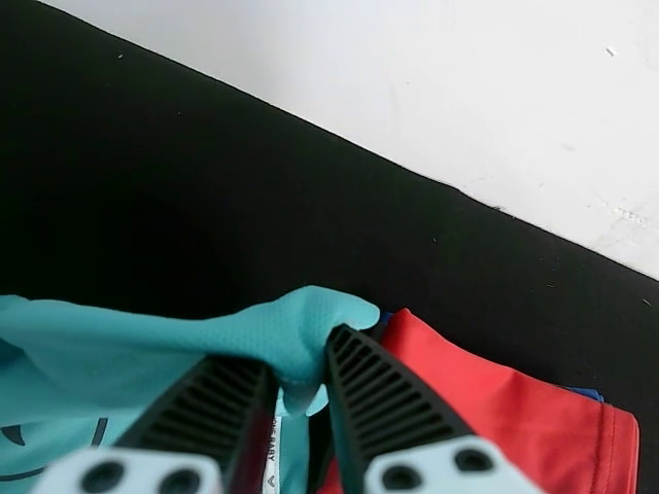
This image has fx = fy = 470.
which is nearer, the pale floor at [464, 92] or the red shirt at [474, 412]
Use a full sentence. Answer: In the comparison between the pale floor at [464, 92] and the red shirt at [474, 412], the closer to the camera is the red shirt.
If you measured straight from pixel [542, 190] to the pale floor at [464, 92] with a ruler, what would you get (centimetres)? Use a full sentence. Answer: The Euclidean distance from pixel [542, 190] to the pale floor at [464, 92] measures 11.6 cm.
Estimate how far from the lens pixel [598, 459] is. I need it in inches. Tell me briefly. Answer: Pixel [598, 459] has a depth from the camera of 10.3 in.
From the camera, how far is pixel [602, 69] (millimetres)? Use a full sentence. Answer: From the viewpoint of this photo, pixel [602, 69] is 345 mm away.
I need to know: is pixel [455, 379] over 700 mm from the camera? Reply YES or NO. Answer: NO.
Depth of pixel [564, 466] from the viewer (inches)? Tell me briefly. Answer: From the lens, pixel [564, 466] is about 10.2 in away.
